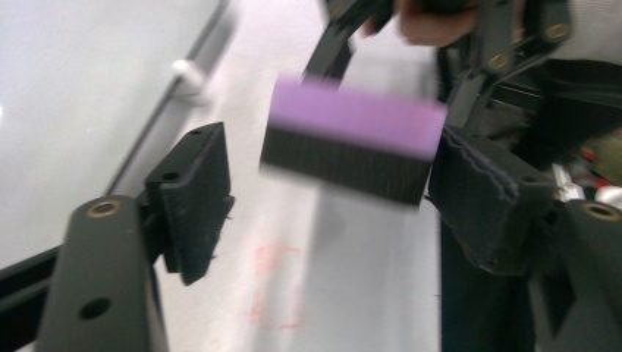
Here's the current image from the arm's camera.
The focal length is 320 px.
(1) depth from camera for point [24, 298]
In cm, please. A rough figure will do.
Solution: 6cm
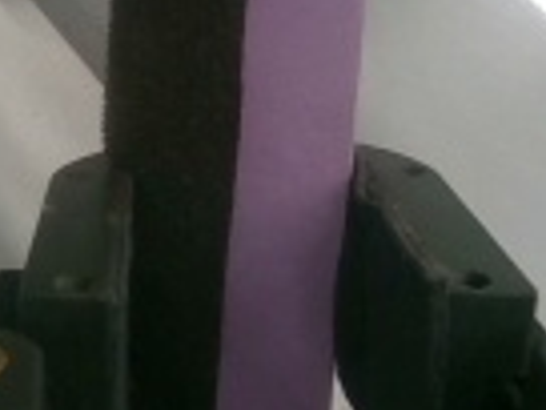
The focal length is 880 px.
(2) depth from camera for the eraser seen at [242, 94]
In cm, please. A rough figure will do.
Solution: 9cm
